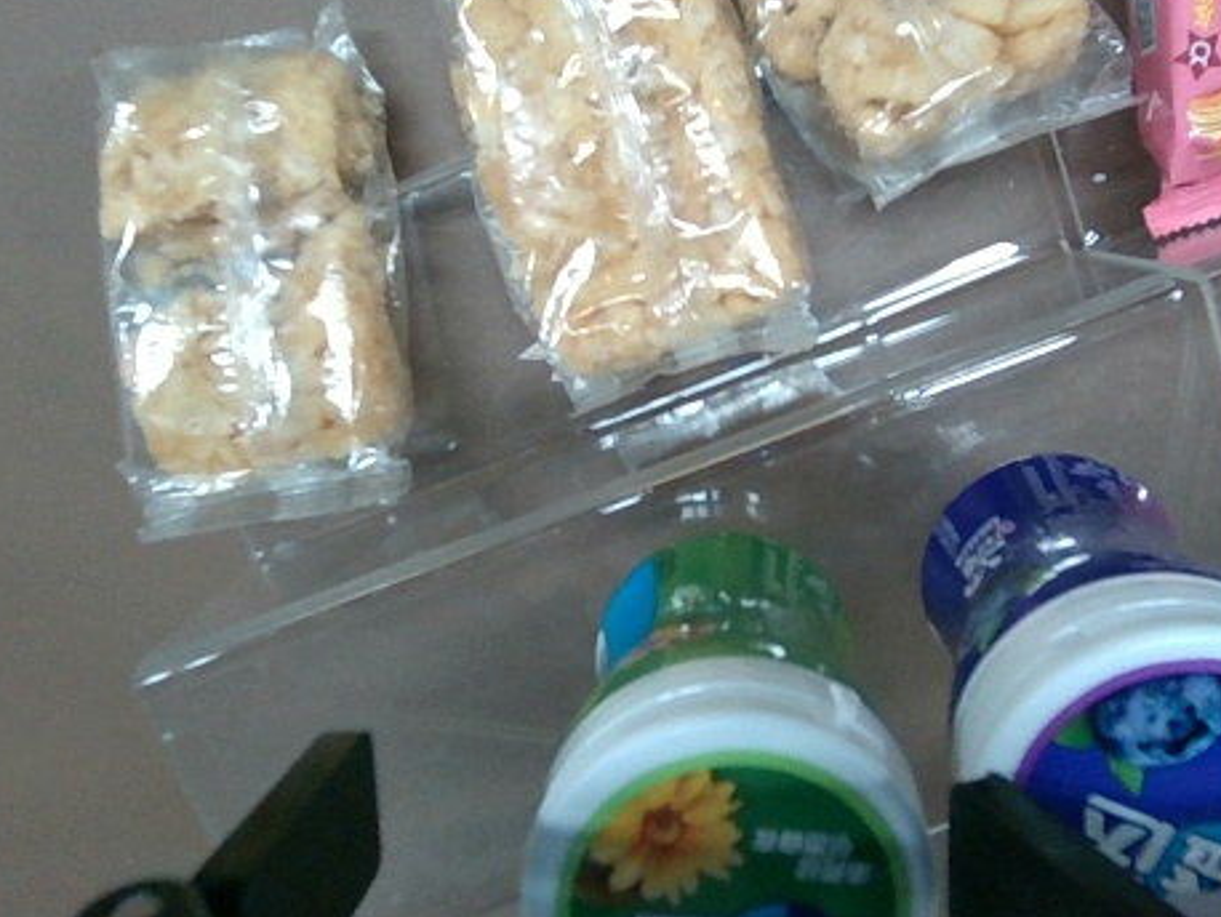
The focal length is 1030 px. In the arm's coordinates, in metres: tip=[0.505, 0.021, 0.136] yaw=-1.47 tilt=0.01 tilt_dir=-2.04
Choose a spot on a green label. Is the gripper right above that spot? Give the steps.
Green label: pixel (734, 891)
Where the gripper would land: (685, 740)
Error right in the picture ~ 0.008 m
Error up in the picture ~ -0.008 m
Picture right, in the arm's axes = (cos(yaw), sin(yaw)) = (cos(-1.47), sin(-1.47)) = (0.101, -0.995)
Picture up, in the arm's axes = (-sin(yaw), cos(yaw)) = (0.995, 0.101)
Move = error right * picture right + error up * picture up = 0.008 * (0.101, -0.995) + (-0.008) * (0.995, 0.101) = (-0.007, -0.009) m
Target = tip + move = (0.505, 0.021) + (-0.007, -0.009) = (0.498, 0.012) m
Distance to move = sqrt((-0.007)**2 + (-0.009)**2) = 0.011 m
Lined up (within 0.02 m)? 0.011 < 0.02, so yes
